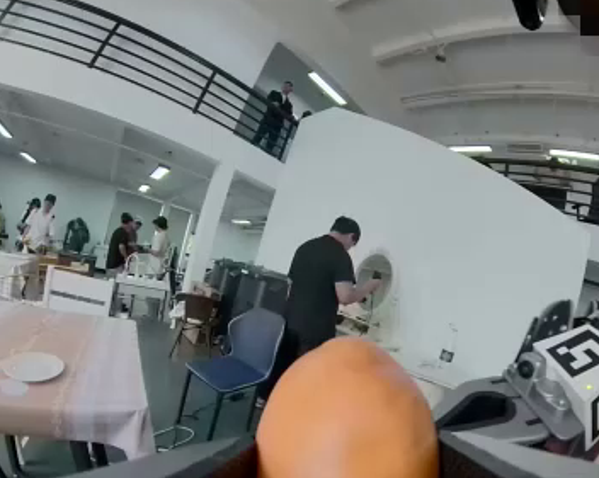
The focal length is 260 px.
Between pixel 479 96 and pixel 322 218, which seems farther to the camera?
pixel 479 96

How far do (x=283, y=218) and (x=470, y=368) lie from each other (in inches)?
123.10

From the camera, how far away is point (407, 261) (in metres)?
2.30

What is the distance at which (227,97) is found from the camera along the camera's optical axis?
13.060 ft

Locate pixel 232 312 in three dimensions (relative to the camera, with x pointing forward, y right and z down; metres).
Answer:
(2.811, -0.770, 0.786)

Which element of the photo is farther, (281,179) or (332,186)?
(281,179)

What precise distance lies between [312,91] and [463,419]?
6.89 metres

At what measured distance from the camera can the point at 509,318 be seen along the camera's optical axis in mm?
1531

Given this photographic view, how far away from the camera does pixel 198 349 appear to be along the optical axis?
293.1 cm

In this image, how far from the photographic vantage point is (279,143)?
4.61m

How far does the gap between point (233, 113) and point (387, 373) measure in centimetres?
464.6

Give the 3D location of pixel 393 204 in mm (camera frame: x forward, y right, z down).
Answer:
(2631, 966, -387)

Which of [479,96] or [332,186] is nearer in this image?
[332,186]

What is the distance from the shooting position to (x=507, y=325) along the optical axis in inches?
59.83

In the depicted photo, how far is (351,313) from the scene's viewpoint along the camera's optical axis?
2.26m

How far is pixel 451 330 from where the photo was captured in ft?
5.88

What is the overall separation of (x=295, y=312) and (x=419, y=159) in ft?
6.88

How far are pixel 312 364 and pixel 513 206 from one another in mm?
2526

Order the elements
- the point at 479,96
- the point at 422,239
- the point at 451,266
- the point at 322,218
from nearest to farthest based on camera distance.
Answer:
the point at 451,266 < the point at 422,239 < the point at 322,218 < the point at 479,96

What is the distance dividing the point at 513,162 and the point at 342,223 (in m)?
3.46

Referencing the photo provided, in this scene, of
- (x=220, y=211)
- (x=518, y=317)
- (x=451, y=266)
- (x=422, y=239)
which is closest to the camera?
(x=518, y=317)

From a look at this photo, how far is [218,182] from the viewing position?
12.743 ft

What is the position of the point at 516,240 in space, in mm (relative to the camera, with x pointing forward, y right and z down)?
(1704, 1760, -93)
